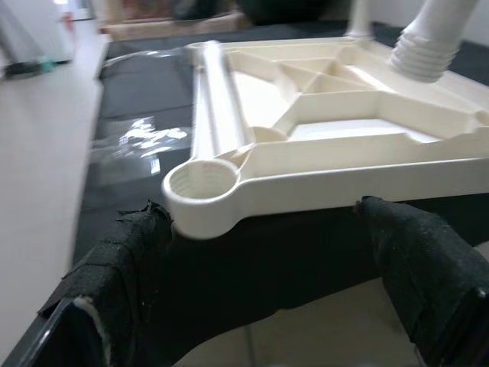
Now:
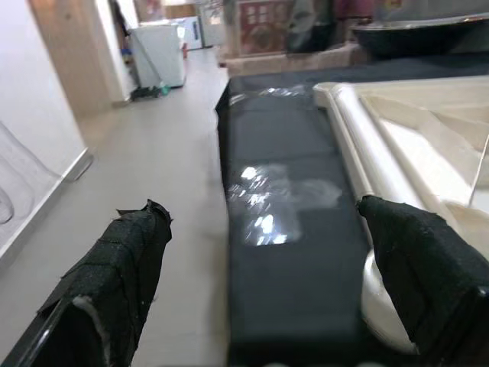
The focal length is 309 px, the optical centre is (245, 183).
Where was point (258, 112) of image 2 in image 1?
[133, 73]
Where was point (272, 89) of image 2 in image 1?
[151, 52]
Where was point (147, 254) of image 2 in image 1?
on the gripper
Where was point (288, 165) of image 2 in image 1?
[154, 116]
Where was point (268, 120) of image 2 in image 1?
[141, 79]
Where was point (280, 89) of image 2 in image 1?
[159, 52]
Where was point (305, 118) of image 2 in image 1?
[177, 76]
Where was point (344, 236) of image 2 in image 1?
hidden
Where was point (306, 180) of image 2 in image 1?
[168, 126]
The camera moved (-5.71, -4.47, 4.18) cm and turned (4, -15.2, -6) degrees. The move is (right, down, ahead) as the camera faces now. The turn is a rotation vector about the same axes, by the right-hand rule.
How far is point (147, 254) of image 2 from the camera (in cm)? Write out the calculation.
In image 1: it moves with the camera, so can't triangulate
Depth by eye ≈ 8.5 cm
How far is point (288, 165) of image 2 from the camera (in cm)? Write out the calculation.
In image 1: (154, 116)
Lens distortion: small
With the camera's turn undone = (154, 116) rotated by (-4, 15.2, 6) degrees = (245, 136)
Disparity in x = 245 − 288 = -43 px
Pixels from centre = 245 − 245 = 0 px
Depth = (focal length × move right − pixels from centre × move ahead) ÷ disparity = (309 × (-5.71) − 0 × 4.18) ÷ (-43) = (-1764.39 − 0) ÷ (-43) = -1764.39 ÷ (-43) = 41.0 cm
